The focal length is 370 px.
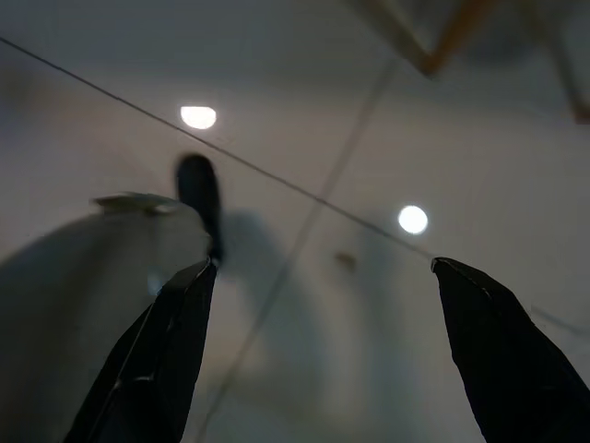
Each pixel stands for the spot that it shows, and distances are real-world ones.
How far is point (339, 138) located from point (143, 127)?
31.4 cm

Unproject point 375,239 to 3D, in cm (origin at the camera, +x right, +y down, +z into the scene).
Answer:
(13.5, 3.8, 63.0)

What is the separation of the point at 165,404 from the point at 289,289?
1.837 feet

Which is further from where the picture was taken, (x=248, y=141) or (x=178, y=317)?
(x=248, y=141)

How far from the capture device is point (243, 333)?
0.631 m

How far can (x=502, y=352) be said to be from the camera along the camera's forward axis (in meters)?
0.078

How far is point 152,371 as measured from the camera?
69 millimetres

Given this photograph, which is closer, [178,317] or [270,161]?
[178,317]

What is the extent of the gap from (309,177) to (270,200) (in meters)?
0.073

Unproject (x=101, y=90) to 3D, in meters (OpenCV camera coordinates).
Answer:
(-0.314, -0.205, 0.603)

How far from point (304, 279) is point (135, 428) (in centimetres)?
56.2

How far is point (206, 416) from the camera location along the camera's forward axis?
645mm

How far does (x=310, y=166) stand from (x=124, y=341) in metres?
0.544

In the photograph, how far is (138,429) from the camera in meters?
0.071

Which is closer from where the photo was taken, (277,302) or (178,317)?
(178,317)

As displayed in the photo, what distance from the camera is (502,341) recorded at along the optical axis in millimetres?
78

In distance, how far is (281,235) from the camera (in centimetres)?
61.7

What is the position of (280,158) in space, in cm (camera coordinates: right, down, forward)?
(-2.3, -9.4, 60.1)

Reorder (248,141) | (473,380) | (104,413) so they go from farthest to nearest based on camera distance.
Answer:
(248,141) > (473,380) > (104,413)

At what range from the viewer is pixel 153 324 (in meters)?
0.079

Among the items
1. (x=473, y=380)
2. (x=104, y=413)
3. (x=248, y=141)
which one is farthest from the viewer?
(x=248, y=141)

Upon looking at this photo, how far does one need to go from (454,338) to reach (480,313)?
0.63 inches

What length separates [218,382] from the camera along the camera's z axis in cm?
64.1
